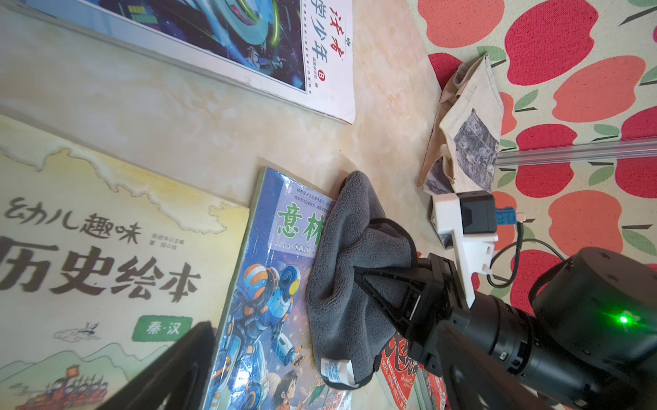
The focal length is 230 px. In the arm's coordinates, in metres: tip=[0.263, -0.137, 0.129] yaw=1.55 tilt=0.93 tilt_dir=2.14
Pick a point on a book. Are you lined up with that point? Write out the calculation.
Book: at (119, 244)
Spot straight below the gripper: (214, 273)
Gap right in the image: about -0.052 m
Gap up in the image: about 0.028 m
Image right, in the arm's axes = (cos(yaw), sin(yaw)) = (cos(1.55), sin(1.55)) = (0.021, 1.000)
Image up, in the arm's axes = (-sin(yaw), cos(yaw)) = (-1.000, 0.021)
Move = gap right * image right + gap up * image up = -0.052 * (0.021, 1.000) + 0.028 * (-1.000, 0.021) = (-0.029, -0.051) m
New position = tip + move = (0.263, -0.137) + (-0.029, -0.051) = (0.234, -0.188) m
Length of the move = sqrt((-0.029)^2 + (-0.051)^2) = 0.059 m
Lined up (within 0.02 m)? 0.059 >= 0.02, so no
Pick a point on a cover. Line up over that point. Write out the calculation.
Cover: at (265, 374)
Spot straight below the gripper: (214, 273)
Gap right in the image: about 0.044 m
Gap up in the image: about -0.094 m
Image right, in the arm's axes = (cos(yaw), sin(yaw)) = (cos(1.55), sin(1.55)) = (0.021, 1.000)
Image up, in the arm's axes = (-sin(yaw), cos(yaw)) = (-1.000, 0.021)
Move = gap right * image right + gap up * image up = 0.044 * (0.021, 1.000) + (-0.094) * (-1.000, 0.021) = (0.095, 0.042) m
New position = tip + move = (0.263, -0.137) + (0.095, 0.042) = (0.358, -0.095) m
Length of the move = sqrt(0.095^2 + 0.042^2) = 0.104 m
Lined up to begin with (within 0.02 m)? 0.104 >= 0.02, so no
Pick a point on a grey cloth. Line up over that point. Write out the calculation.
Grey cloth: at (352, 329)
Spot straight below the gripper: (214, 273)
Gap right in the image: about 0.122 m
Gap up in the image: about -0.073 m
Image right, in the arm's axes = (cos(yaw), sin(yaw)) = (cos(1.55), sin(1.55)) = (0.021, 1.000)
Image up, in the arm's axes = (-sin(yaw), cos(yaw)) = (-1.000, 0.021)
Move = gap right * image right + gap up * image up = 0.122 * (0.021, 1.000) + (-0.073) * (-1.000, 0.021) = (0.076, 0.120) m
New position = tip + move = (0.263, -0.137) + (0.076, 0.120) = (0.339, -0.017) m
Length of the move = sqrt(0.076^2 + 0.120^2) = 0.142 m
Lined up to begin with (within 0.02 m)? 0.142 >= 0.02, so no
